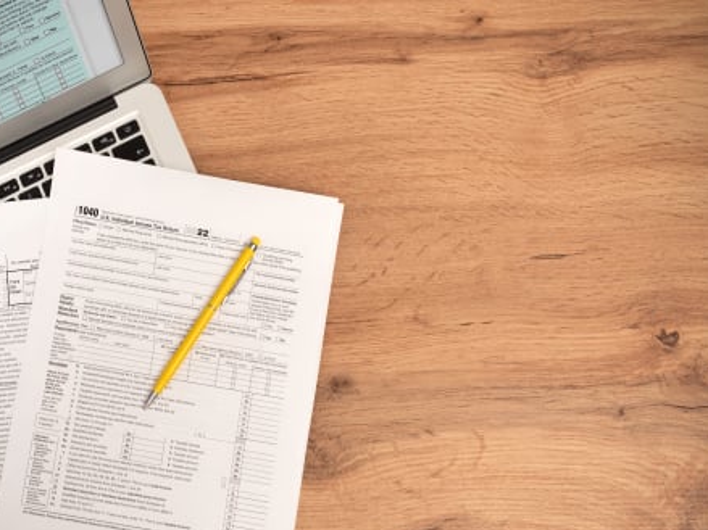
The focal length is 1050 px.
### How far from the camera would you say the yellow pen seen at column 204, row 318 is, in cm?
roughly 75.0 centimeters

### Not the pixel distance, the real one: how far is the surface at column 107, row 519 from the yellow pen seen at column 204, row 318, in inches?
roughly 6.2 inches

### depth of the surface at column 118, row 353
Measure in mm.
roughly 757 millimeters

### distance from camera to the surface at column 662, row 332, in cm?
roughly 77.4 centimeters

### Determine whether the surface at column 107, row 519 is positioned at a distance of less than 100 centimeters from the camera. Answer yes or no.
yes

